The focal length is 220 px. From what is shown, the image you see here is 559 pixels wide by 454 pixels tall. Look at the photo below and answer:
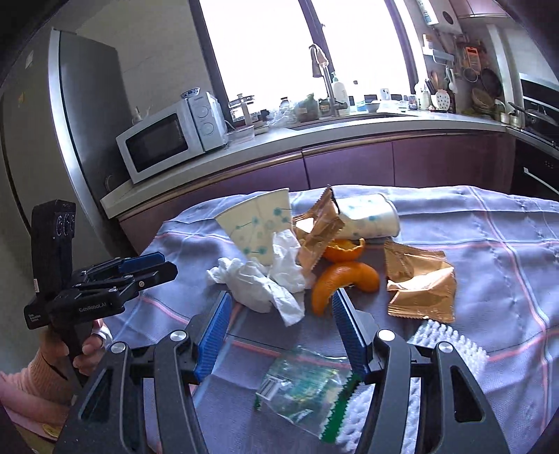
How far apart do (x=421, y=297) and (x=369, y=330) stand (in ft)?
0.35

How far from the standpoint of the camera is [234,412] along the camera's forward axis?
12.9cm

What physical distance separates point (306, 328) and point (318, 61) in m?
1.06

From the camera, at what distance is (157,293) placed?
267 mm

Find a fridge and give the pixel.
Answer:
[52,122]

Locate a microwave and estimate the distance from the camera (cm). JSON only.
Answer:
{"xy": [171, 140], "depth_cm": 71.7}

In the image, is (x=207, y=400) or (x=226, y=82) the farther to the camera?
(x=226, y=82)

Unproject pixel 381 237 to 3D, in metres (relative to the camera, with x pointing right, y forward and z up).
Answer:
(0.127, 0.250, 0.005)

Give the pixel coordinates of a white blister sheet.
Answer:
[469, 352]

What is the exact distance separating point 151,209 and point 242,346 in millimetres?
672

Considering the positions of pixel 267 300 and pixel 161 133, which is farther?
pixel 161 133

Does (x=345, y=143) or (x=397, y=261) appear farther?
(x=345, y=143)

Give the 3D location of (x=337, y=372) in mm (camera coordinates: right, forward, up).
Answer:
(40, 129, -94)

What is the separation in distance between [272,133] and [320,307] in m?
0.82

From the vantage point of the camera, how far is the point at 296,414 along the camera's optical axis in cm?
10.4

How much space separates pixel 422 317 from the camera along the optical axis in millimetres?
137

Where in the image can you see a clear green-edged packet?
(304, 387)

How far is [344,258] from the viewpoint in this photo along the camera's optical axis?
8.21 inches

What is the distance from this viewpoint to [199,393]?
14.6cm

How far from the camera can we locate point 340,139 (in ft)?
2.08

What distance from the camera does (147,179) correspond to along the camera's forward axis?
0.80m
